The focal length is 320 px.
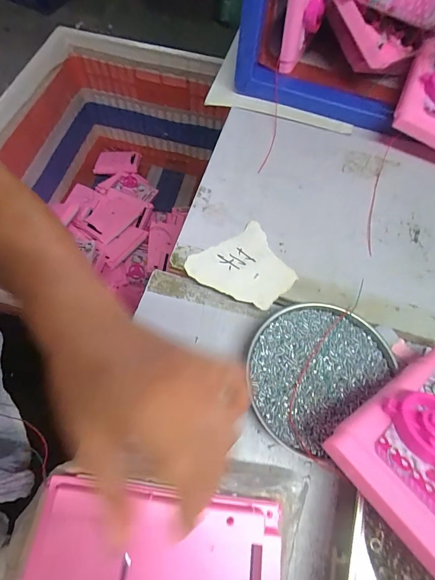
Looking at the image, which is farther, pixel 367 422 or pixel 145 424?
pixel 367 422

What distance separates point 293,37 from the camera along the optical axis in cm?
41.4

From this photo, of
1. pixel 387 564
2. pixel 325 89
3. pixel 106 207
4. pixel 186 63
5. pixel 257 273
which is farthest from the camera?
pixel 106 207

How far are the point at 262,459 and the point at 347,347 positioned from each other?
12.9 cm

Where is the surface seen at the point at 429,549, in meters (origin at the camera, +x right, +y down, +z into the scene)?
(0.123, 0.150, 0.186)

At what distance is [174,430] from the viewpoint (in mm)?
156

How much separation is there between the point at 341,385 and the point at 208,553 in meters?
0.170

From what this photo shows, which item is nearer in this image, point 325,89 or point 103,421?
point 103,421

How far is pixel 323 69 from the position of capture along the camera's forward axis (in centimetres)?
45.7

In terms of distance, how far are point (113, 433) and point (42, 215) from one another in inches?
7.60

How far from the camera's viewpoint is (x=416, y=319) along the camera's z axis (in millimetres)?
324

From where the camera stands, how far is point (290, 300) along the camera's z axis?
326 mm

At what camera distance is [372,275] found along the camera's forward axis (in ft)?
1.122

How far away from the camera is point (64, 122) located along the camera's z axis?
109.5 cm

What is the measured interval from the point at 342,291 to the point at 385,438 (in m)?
0.150

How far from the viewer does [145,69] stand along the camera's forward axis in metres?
0.955

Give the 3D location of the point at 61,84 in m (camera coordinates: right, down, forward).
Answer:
(-0.507, -0.668, 1.041)

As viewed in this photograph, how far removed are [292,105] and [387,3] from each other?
0.142 metres

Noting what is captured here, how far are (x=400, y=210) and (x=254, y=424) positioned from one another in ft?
0.991

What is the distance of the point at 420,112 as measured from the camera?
386 millimetres

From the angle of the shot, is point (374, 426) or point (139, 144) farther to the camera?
point (139, 144)

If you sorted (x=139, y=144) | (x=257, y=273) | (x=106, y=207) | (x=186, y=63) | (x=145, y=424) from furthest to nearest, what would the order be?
(x=139, y=144), (x=106, y=207), (x=186, y=63), (x=257, y=273), (x=145, y=424)

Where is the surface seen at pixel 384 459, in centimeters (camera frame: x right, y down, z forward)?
(11.0, 11.2, 21.2)
